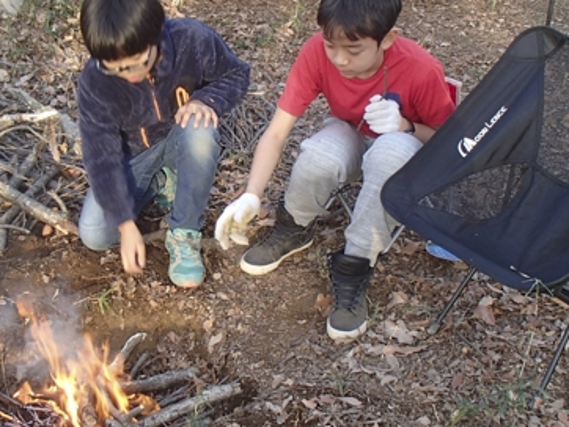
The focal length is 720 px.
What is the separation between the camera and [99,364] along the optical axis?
276 centimetres

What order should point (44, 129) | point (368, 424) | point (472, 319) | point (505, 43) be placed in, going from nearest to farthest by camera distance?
point (368, 424) → point (472, 319) → point (44, 129) → point (505, 43)

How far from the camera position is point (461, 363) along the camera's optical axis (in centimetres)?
278

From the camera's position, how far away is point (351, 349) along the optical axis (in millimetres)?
2813

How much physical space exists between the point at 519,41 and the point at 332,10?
681 millimetres

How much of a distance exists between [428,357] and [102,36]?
5.51ft

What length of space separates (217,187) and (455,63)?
7.49 feet

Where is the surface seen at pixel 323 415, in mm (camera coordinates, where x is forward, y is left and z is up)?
(2527, -130, -698)

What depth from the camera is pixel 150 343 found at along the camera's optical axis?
2.93 meters

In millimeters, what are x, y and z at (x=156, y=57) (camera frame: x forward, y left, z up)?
(2706, 492, 601)

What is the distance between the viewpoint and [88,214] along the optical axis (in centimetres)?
303

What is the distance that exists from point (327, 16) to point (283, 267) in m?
1.17

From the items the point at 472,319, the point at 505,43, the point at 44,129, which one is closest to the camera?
the point at 472,319

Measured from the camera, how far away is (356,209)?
279 centimetres

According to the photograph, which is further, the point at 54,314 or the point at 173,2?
the point at 173,2

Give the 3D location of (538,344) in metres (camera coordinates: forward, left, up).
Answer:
(2.87, -0.96, -0.50)

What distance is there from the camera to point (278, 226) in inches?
124

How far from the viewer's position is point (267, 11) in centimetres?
563

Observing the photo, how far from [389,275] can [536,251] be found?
719 millimetres

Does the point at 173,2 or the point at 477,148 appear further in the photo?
the point at 173,2

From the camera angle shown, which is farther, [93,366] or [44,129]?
[44,129]

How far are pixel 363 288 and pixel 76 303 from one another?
1.19 metres

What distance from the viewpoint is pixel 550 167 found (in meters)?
2.79
